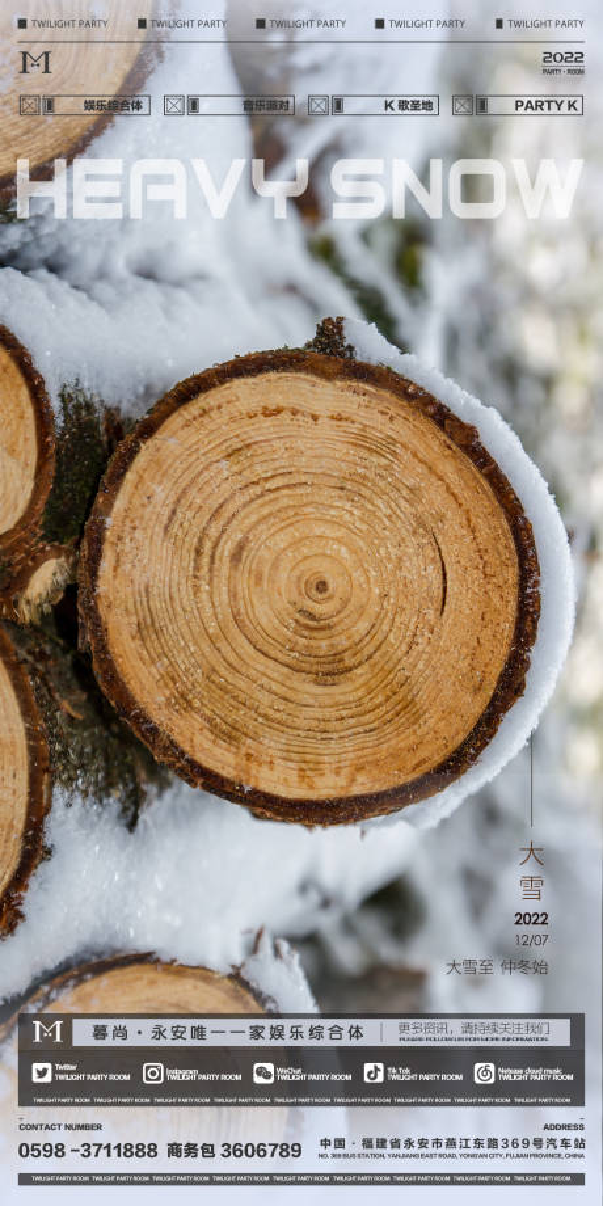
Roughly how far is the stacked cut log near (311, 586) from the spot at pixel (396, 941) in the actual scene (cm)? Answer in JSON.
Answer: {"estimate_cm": 30.9}
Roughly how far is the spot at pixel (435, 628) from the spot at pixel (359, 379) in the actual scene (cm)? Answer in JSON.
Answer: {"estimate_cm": 13.6}
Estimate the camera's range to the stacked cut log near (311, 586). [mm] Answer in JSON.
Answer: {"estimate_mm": 495}
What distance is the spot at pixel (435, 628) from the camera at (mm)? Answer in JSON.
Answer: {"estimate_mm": 501}
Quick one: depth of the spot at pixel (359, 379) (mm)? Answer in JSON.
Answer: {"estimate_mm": 500}
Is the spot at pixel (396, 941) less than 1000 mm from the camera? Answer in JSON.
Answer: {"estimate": true}
